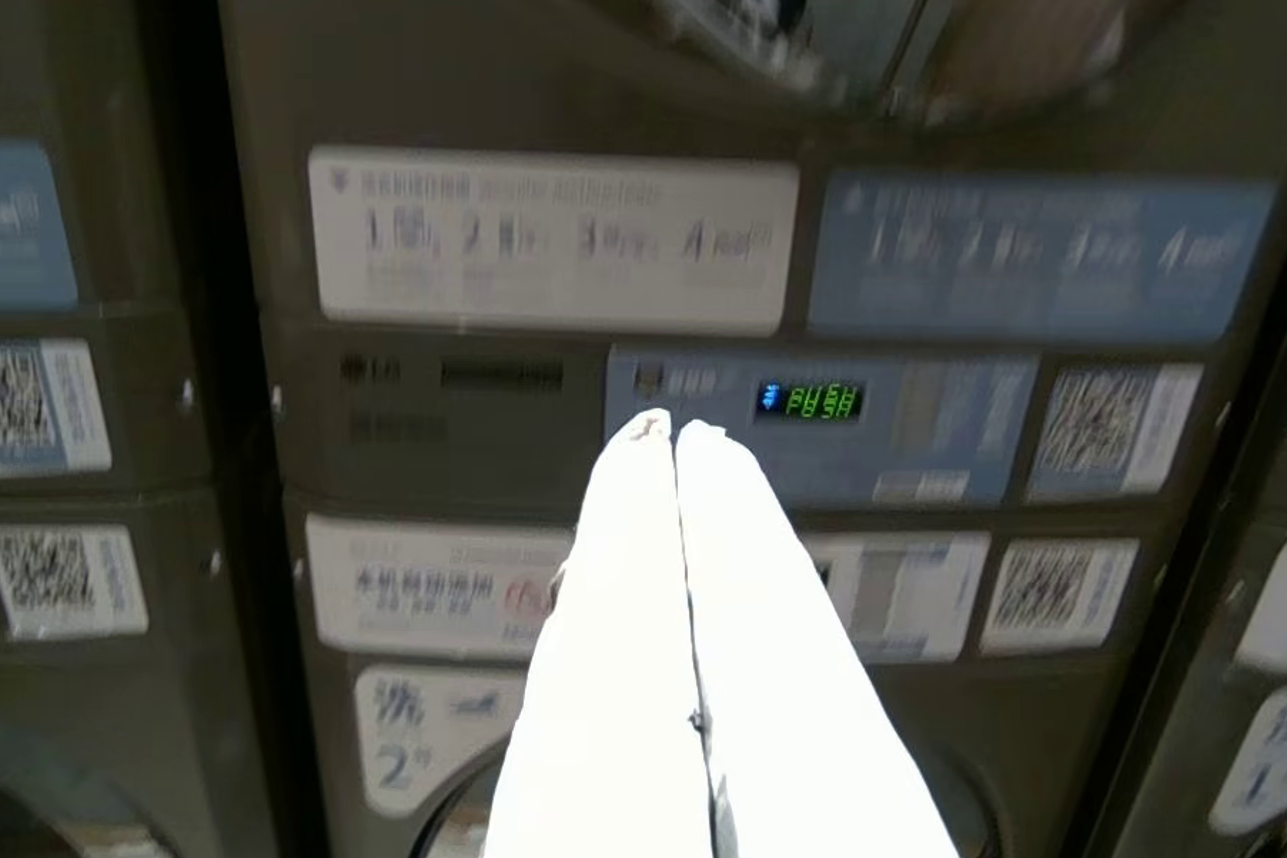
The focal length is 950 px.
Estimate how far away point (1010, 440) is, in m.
0.640
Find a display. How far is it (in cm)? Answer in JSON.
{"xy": [823, 400], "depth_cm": 61.6}
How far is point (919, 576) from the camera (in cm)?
68.7
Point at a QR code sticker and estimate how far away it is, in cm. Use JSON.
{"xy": [1103, 397], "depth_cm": 63.1}
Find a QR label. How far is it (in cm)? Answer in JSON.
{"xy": [69, 583], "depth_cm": 67.7}
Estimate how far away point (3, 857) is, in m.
0.815
